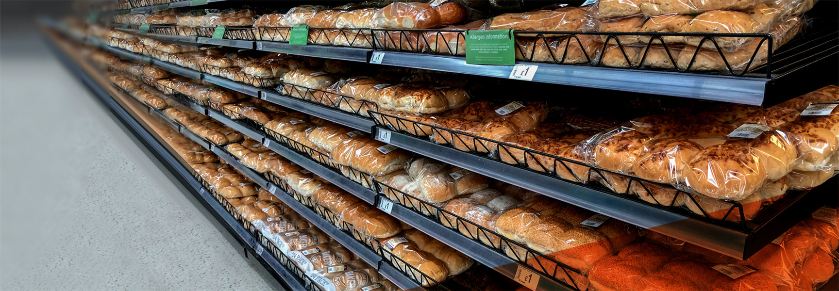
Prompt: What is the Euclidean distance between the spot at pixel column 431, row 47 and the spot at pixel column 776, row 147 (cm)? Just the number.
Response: 83

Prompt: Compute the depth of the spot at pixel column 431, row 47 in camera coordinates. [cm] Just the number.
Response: 147

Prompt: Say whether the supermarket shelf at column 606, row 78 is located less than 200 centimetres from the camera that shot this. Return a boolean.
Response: True

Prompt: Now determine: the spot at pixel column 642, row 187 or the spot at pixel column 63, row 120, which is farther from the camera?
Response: spot at pixel column 642, row 187

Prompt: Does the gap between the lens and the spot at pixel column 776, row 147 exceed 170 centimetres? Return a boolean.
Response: False

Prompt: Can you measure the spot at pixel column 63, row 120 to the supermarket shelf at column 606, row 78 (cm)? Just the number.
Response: 89

